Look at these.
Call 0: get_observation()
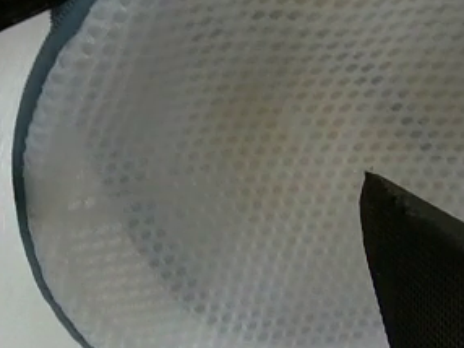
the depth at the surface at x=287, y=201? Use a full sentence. The camera's distance to the surface at x=287, y=201 comes out to 15.7 cm.
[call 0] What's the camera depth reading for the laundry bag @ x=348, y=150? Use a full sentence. From the look of it, the laundry bag @ x=348, y=150 is 15.5 cm from the camera.
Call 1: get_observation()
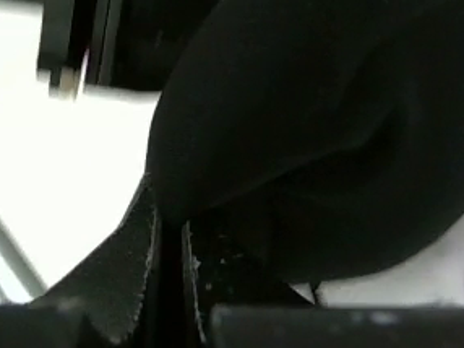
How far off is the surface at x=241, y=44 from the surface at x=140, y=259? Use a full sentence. A straight line from the surface at x=140, y=259 to the surface at x=241, y=44 would be 6.3 cm long.
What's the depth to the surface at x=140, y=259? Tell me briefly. The depth of the surface at x=140, y=259 is 9.5 cm.
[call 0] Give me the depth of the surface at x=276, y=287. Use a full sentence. Looking through the camera, the surface at x=276, y=287 is about 16.8 cm away.
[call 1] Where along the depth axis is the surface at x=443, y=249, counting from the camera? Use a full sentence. The picture puts the surface at x=443, y=249 at a depth of 30.5 cm.
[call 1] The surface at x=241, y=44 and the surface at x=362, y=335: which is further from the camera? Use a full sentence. Of the surface at x=241, y=44 and the surface at x=362, y=335, the more distant from the viewpoint is the surface at x=241, y=44.
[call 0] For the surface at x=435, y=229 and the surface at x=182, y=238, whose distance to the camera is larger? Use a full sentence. Measured from the camera, the farther of the surface at x=435, y=229 and the surface at x=182, y=238 is the surface at x=182, y=238.
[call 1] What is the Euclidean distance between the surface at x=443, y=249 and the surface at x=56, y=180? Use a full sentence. The surface at x=443, y=249 and the surface at x=56, y=180 are 21.8 cm apart.
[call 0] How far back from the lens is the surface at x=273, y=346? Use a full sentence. Along the camera's viewing axis, the surface at x=273, y=346 is 17.8 cm out.
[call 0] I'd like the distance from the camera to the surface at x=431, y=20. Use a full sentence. From the look of it, the surface at x=431, y=20 is 14.1 cm from the camera.
